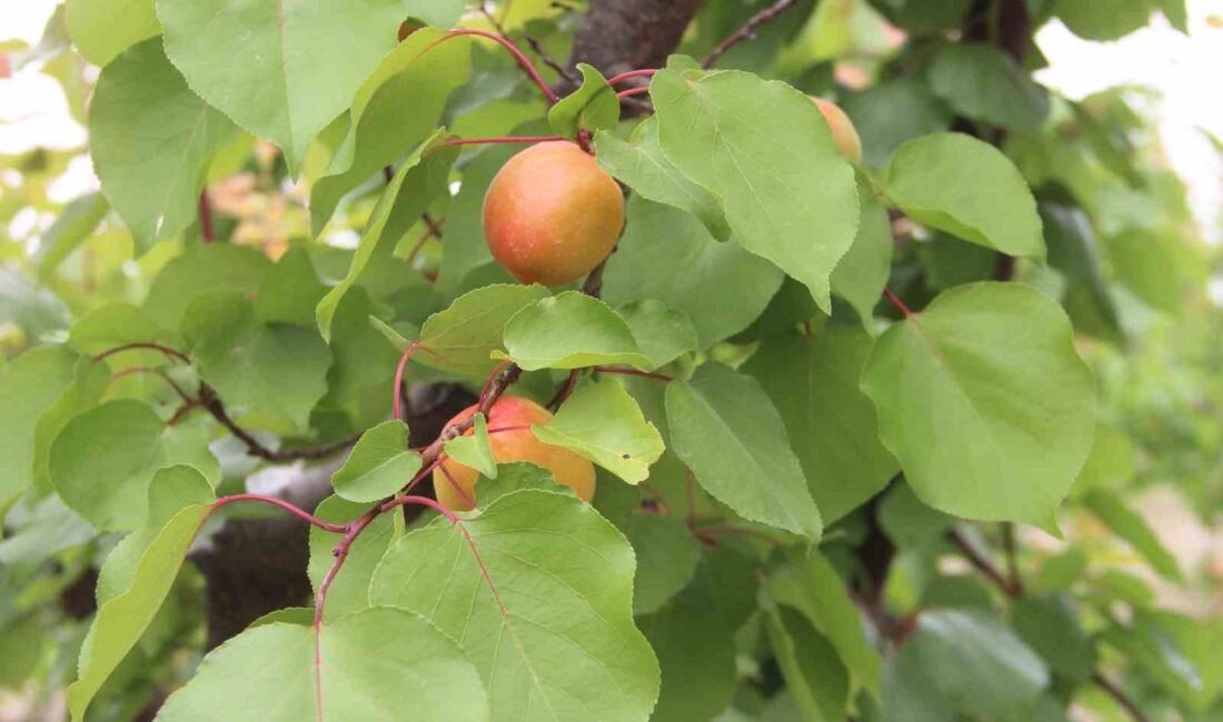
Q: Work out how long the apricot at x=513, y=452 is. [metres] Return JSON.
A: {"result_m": 0.048}
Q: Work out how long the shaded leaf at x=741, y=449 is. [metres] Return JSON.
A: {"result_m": 0.063}
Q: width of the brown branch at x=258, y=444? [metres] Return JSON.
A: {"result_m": 0.006}
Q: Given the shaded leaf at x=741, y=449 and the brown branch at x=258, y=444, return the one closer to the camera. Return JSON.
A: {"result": "shaded leaf"}
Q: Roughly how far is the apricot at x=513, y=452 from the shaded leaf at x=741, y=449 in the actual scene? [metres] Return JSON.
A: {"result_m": 0.076}
